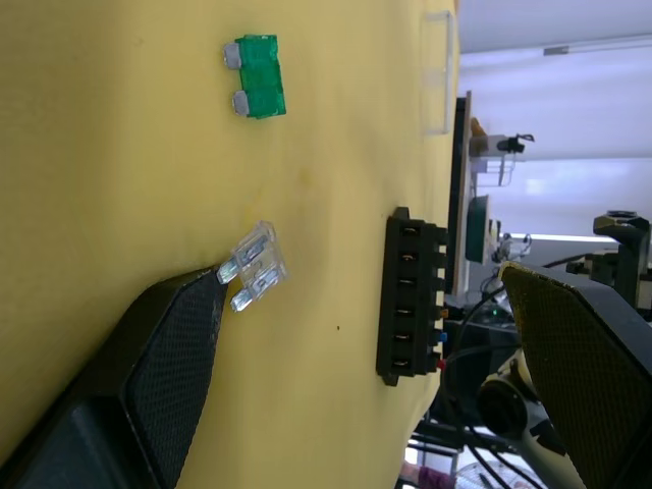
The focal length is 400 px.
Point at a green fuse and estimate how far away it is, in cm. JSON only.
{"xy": [257, 90], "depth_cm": 9.5}
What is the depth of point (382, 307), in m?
0.23
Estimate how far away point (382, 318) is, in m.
0.23
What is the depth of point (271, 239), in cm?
10.6
